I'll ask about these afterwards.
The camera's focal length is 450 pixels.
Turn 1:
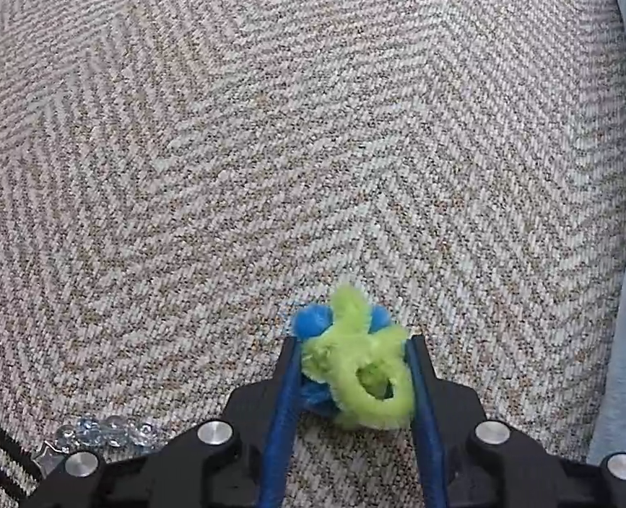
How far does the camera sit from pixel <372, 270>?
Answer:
14.3 cm
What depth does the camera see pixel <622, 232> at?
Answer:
14.6 cm
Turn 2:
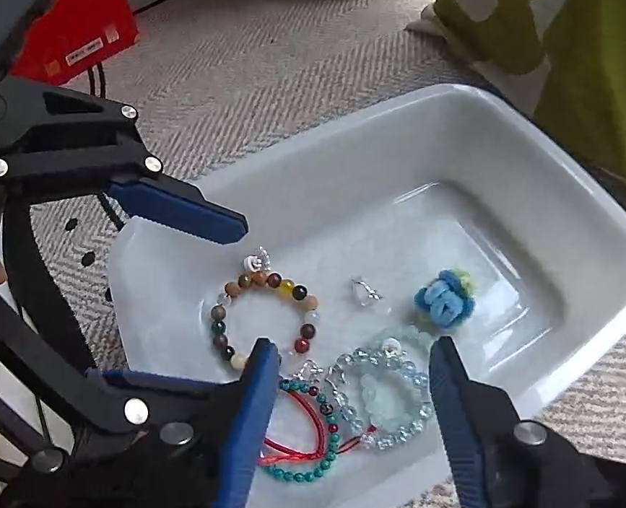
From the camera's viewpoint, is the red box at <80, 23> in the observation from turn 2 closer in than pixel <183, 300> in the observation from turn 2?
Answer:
No
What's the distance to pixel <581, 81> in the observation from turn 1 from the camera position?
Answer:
17.0 cm
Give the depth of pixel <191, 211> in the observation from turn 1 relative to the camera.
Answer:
15.0 cm
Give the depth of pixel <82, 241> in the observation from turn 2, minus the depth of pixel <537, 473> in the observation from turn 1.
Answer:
28.7 cm
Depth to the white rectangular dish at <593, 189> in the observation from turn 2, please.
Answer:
23.3 cm
